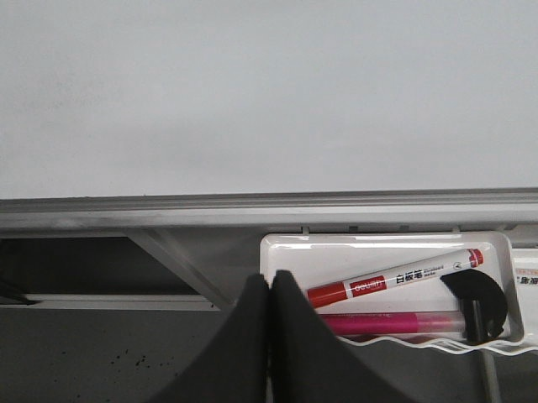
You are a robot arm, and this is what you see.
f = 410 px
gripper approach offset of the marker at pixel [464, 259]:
192 millimetres
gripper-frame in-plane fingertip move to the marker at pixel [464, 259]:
157 millimetres to the right; 97 millimetres down
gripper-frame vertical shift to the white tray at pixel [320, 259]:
107 millimetres down
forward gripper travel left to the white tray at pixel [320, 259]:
211 millimetres
